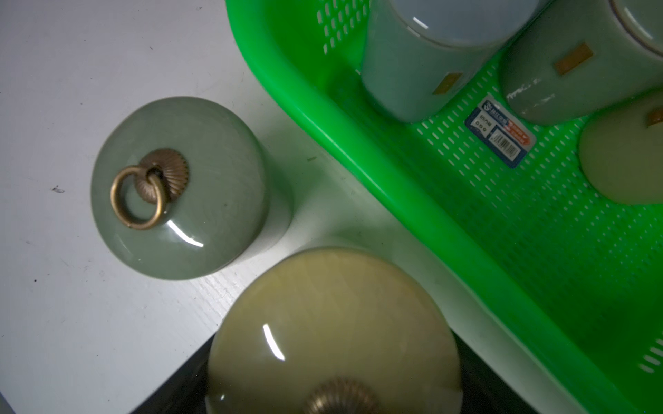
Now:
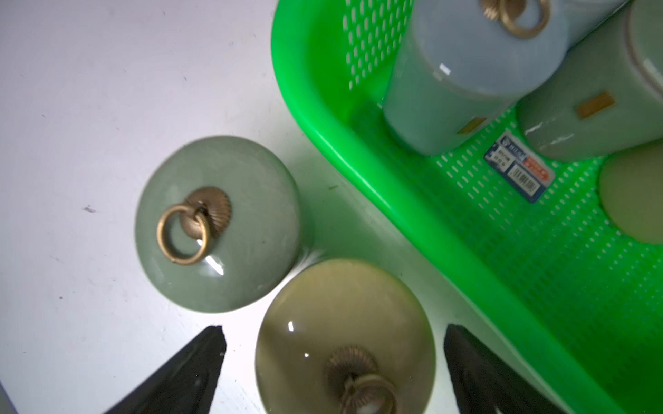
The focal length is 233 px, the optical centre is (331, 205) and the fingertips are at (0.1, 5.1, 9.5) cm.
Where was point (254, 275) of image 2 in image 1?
[217, 239]
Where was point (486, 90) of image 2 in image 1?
[460, 40]
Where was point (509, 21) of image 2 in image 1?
out of view
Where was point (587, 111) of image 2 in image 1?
[566, 67]
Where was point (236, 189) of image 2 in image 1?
[194, 151]
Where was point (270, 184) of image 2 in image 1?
[231, 146]
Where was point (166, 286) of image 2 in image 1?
[129, 255]
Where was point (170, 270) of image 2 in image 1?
[128, 237]
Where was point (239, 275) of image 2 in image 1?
[201, 239]
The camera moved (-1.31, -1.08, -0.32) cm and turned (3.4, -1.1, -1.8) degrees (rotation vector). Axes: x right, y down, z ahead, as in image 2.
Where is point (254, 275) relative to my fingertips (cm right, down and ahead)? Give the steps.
In image 1: (217, 239)
Lens distortion: small
Corrected for the turn = (217, 239) rotated by (-3.4, 1.1, 1.8) degrees = (220, 249)
Shift in x = 220 - 254 = -34 px
Pixels from centre = 220 - 331 = -111 px
Depth = (focal length * move right - pixels from centre * move ahead) / shift = (233 * (-1.31) - (-111) * (-0.32)) / (-34) = (-305.23 - 35.52) / (-34) = -340.75 / (-34) = 10.0 cm
Right of the camera: about -3.3 cm
Down from the camera: about 2.8 cm
Offset = (right, down, depth) - fingertips = (-3.3, 2.8, 10.0) - (0.1, 5.1, 9.5) = (-3.4, -2.3, 0.5) cm
If I closed now, would that point be between the fingertips? maybe
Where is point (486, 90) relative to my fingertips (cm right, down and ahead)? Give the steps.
In image 1: (460, 40)
Lens distortion: small, but non-square pixels can throw off triangulation
Estimated depth: about 11.3 cm
Right of the camera: about 7.5 cm
Down from the camera: about -5.2 cm
Offset = (right, down, depth) - fingertips = (7.5, -5.2, 11.3) - (0.1, 5.1, 9.5) = (7.4, -10.3, 1.8) cm
If I closed now, would that point be between the fingertips? no
